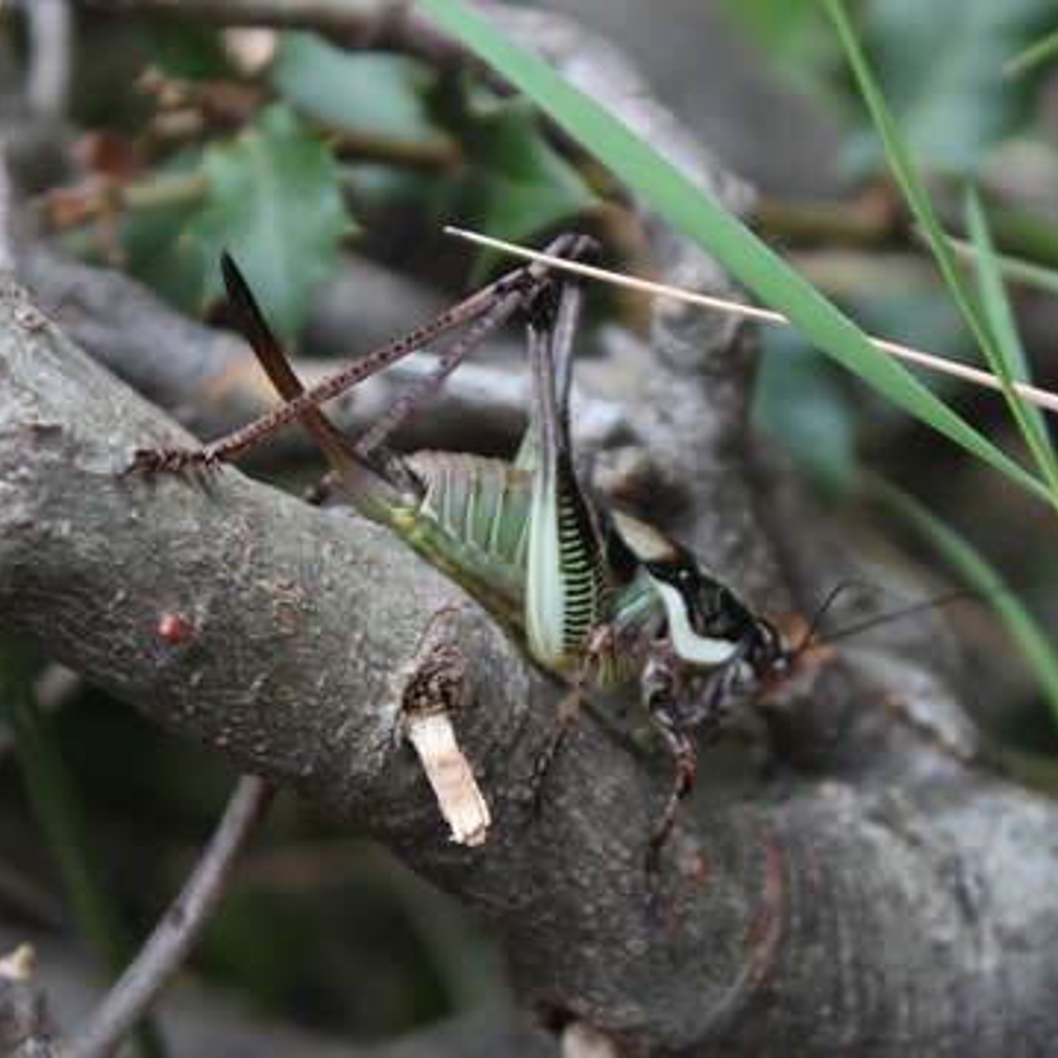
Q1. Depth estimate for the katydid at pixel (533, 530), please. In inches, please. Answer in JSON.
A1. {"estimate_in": 5.0}

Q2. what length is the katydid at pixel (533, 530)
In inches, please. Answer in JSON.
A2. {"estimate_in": 1.7}

